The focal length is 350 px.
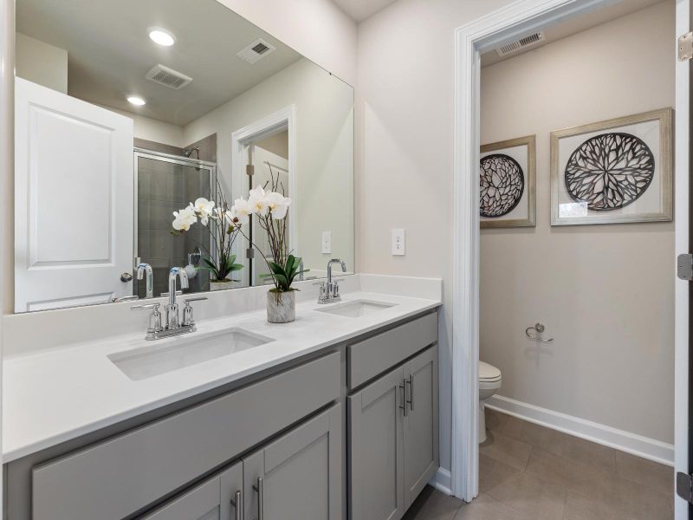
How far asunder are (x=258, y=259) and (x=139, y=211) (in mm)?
521

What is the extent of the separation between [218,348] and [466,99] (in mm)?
1474

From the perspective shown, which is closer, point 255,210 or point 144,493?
point 144,493

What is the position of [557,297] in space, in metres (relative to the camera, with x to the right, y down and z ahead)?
(1.35, 0.24, 2.22)

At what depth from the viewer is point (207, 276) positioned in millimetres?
1373

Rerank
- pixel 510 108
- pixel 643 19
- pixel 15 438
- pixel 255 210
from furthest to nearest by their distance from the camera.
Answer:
pixel 510 108
pixel 643 19
pixel 255 210
pixel 15 438

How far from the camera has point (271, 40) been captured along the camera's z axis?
5.12ft

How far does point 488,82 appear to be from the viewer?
2488 millimetres

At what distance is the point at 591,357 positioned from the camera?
2.11 meters

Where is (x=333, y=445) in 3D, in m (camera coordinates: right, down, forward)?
(-0.04, 0.56, 1.05)

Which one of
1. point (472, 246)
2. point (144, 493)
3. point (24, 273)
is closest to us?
point (144, 493)

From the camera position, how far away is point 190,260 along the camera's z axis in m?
1.31

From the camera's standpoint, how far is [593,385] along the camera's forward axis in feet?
6.88

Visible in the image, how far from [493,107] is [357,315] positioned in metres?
1.84

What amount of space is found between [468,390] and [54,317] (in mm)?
1585

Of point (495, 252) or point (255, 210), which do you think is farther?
point (495, 252)

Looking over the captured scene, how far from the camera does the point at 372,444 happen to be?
1216 millimetres

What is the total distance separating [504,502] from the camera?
1.58m

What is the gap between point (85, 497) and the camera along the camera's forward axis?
0.58 meters

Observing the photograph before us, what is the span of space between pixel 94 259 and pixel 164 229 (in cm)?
23

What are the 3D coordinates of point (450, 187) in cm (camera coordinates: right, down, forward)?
(49, -34, 165)

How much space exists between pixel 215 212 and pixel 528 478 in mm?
1961

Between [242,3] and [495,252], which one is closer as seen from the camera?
[242,3]
